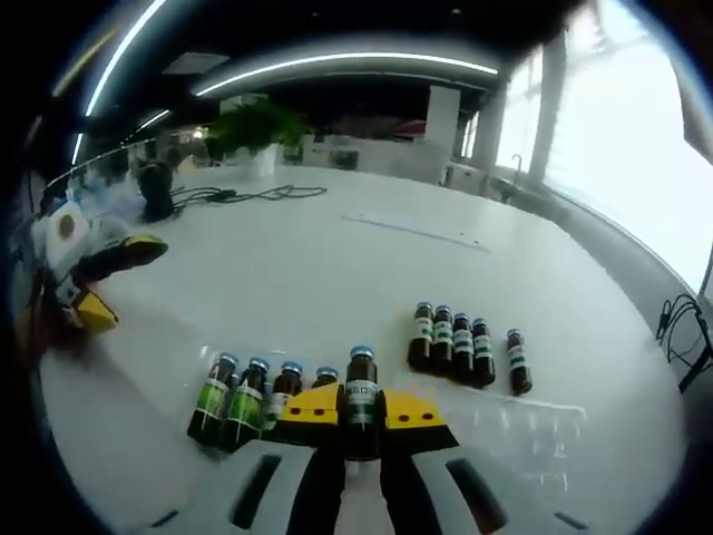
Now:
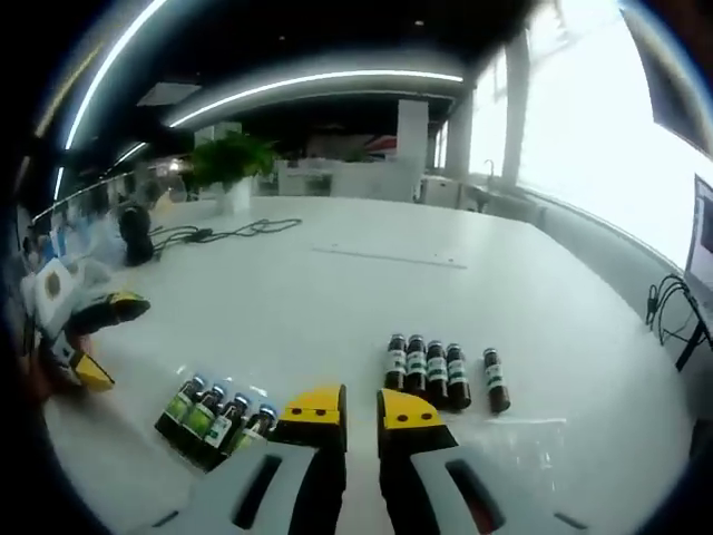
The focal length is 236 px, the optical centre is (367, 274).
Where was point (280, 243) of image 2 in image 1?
[305, 208]
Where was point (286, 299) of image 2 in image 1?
[310, 259]
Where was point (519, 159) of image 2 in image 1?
[548, 158]
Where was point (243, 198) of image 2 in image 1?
[268, 165]
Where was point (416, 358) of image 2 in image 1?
[443, 328]
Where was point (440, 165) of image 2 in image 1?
[467, 155]
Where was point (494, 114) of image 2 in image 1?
[526, 110]
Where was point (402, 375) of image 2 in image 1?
[429, 342]
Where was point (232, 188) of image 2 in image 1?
[257, 155]
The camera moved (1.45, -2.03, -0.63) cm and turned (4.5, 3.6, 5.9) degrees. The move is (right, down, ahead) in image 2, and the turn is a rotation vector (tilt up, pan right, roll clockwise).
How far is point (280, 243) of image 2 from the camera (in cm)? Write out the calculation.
In image 1: (305, 208)
Lens distortion: small
With the camera's turn undone = (305, 208) rotated by (-4.5, -3.6, -5.9) degrees = (285, 234)
Shift in y = 234 − 243 = -9 px, too small to triangulate
Depth by eye ≈ 48.4 cm
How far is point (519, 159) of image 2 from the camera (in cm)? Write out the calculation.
In image 1: (548, 158)
Lens distortion: too large to triangulate
Depth by eye ≈ 162.5 cm
